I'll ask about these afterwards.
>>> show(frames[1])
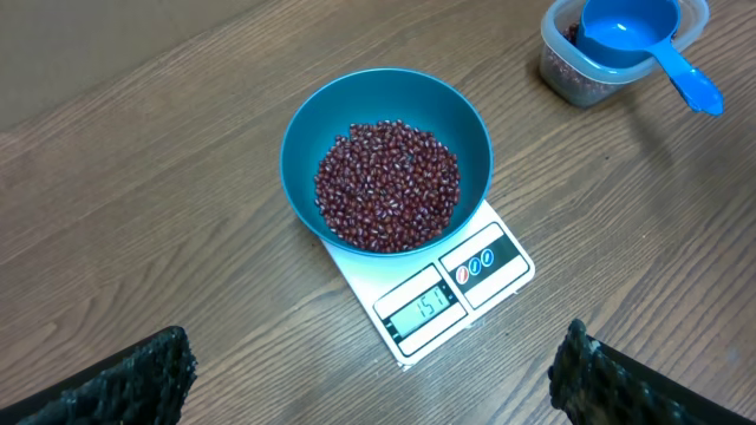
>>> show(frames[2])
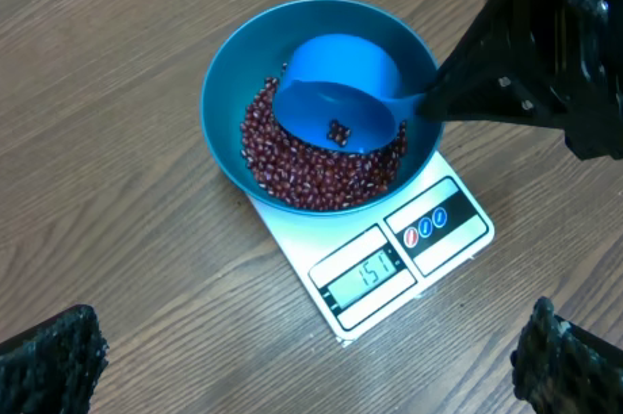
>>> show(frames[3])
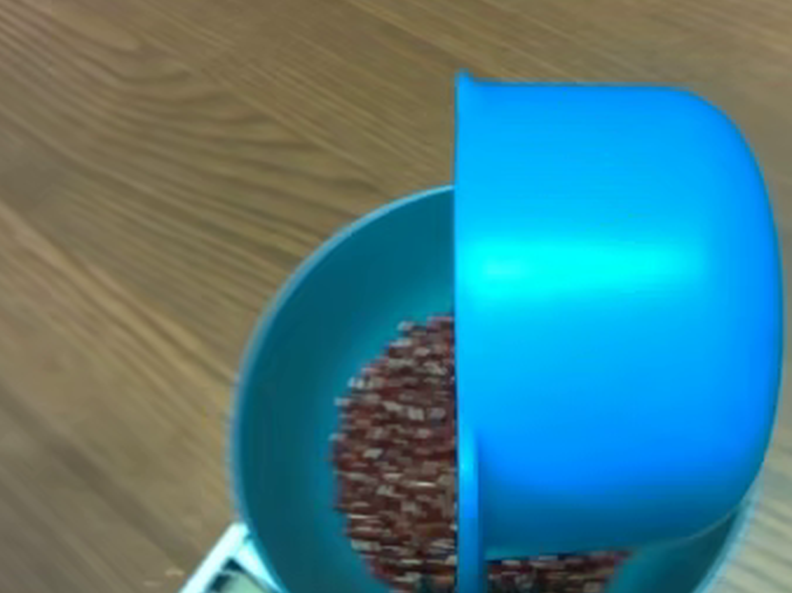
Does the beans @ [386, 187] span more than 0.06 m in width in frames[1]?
Yes.

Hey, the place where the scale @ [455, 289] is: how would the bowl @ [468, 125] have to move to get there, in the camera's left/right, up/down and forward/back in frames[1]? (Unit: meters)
0.007 left; 0.143 down; 0.019 forward

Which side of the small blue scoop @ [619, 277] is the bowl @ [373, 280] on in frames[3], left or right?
left

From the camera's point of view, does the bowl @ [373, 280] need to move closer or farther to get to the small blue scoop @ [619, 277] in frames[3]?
closer

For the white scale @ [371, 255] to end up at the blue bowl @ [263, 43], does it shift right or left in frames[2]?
left

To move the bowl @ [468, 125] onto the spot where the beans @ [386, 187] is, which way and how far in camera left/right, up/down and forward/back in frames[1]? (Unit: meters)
0.069 left; 0.051 down; 0.016 forward

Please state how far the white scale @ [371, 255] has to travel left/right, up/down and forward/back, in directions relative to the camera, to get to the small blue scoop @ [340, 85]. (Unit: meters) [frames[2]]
0.029 left; 0.115 up; 0.081 back

